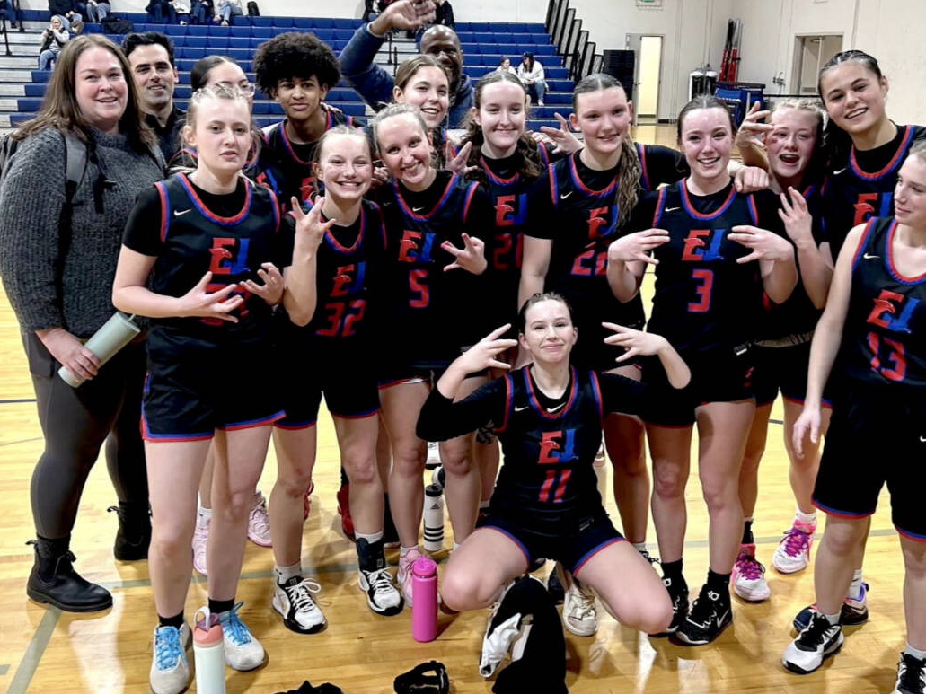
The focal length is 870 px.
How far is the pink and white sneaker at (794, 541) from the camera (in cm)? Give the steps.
Opposite edges: (797, 515), (784, 574)
Physical size parallel to the image plane: about 24.7 cm
Size in pixels = sqrt((797 - 784)^2 + (574 - 515)^2) = 60 px
Depth = focal length * physical size / size in pixels = 870 * 24.7 / 60 = 358.1 cm
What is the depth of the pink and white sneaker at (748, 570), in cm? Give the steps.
Opposite edges: (743, 544), (758, 603)
Physical size parallel to the image plane: about 23.5 cm
Size in pixels = sqrt((758 - 743)^2 + (603 - 544)^2) = 61 px
Depth = focal length * physical size / size in pixels = 870 * 23.5 / 61 = 335.2 cm
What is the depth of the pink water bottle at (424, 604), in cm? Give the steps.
Opposite edges: (424, 555), (425, 642)
Physical size parallel to the image plane: about 30.3 cm
Size in pixels = sqrt((425 - 424)^2 + (642 - 555)^2) = 87 px
Depth = focal length * physical size / size in pixels = 870 * 30.3 / 87 = 303.0 cm
